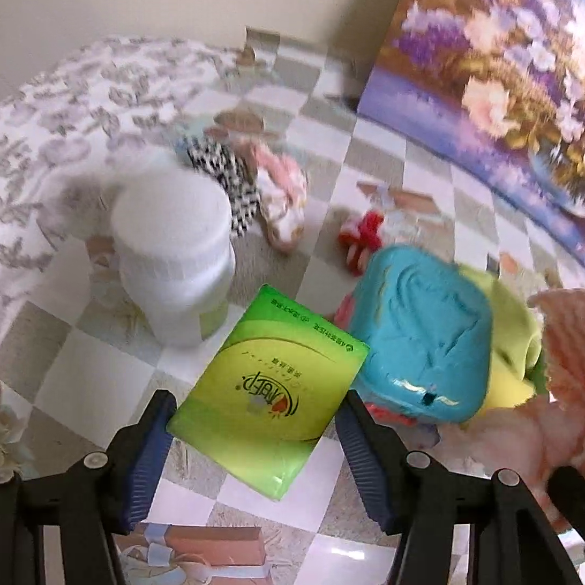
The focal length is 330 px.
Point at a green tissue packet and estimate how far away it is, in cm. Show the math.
Location: (264, 399)
Edge pixels: (216, 355), (325, 427)
Span in the image = √((325 - 216)² + (427 - 355)²) = 131 px
Real span ≈ 4.4 cm
Distance from the camera = focal length × real span / span in the image = 330 × 4.4 / 131 = 11.1 cm
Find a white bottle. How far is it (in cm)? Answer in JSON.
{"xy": [169, 218], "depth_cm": 12.2}
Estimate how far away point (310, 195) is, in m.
0.272
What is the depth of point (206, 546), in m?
0.159
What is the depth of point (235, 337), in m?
0.112
